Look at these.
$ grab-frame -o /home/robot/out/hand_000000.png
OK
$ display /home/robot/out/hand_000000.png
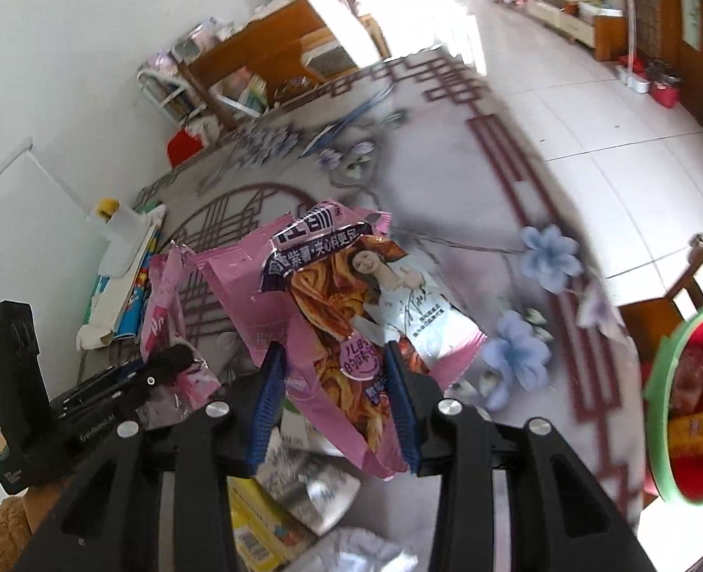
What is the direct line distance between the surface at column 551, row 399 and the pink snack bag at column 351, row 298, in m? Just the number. 0.177
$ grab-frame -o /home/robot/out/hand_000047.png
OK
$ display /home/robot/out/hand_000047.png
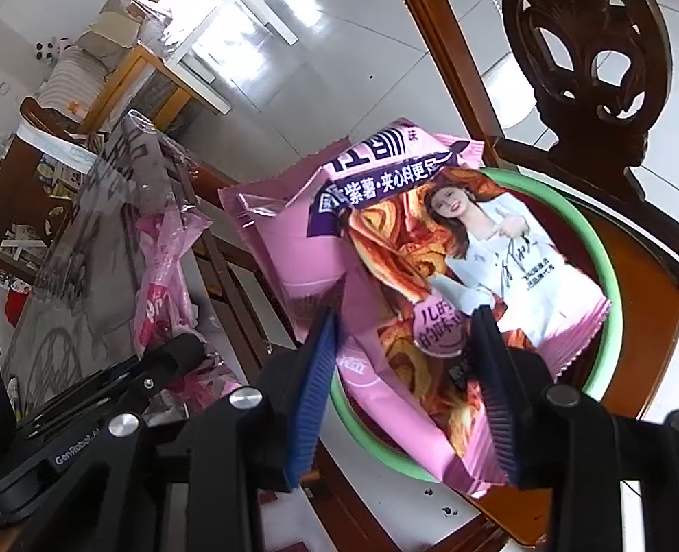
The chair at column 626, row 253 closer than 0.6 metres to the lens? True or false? true
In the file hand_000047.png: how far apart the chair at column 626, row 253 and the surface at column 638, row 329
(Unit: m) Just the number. 0.104
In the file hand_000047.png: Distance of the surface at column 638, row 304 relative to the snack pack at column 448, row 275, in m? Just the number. 0.454
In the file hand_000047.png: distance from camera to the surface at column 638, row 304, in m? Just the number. 0.426
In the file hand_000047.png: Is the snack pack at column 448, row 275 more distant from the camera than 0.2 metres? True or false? false
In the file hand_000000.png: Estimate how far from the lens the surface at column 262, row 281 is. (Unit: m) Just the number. 0.123
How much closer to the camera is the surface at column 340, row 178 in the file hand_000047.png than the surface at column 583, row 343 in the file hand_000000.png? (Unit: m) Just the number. 0.056
